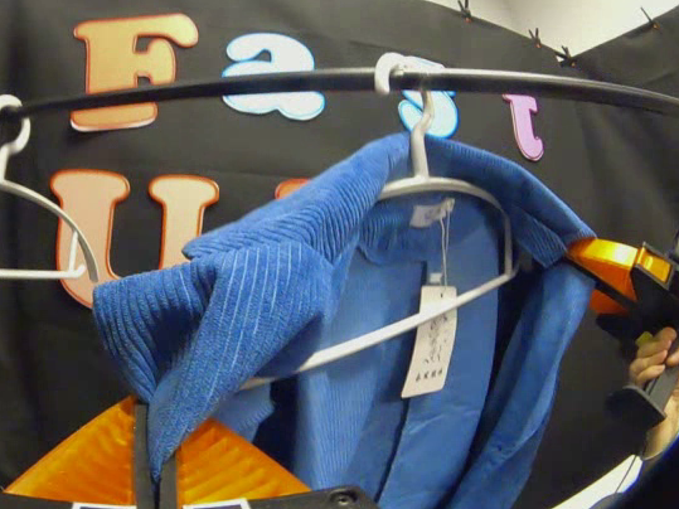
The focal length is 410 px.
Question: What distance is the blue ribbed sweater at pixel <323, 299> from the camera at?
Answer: 14.7 centimetres

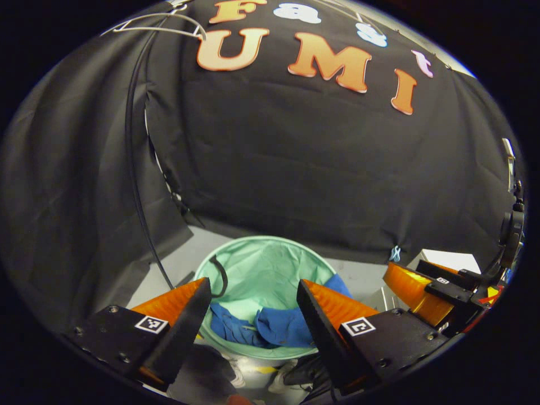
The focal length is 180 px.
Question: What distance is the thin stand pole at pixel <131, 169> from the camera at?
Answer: 30.9 centimetres

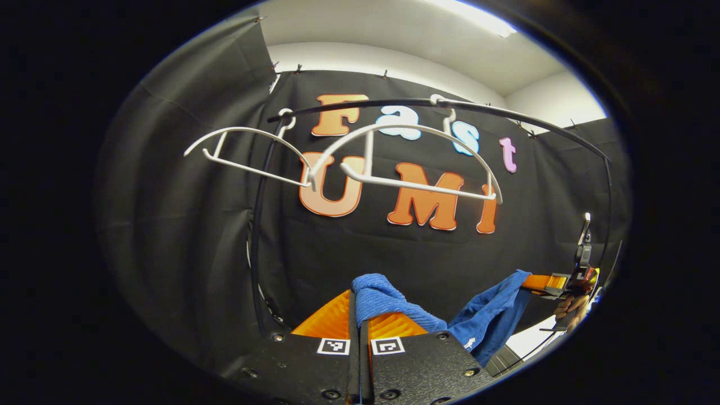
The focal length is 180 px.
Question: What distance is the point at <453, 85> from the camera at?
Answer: 81.2 centimetres

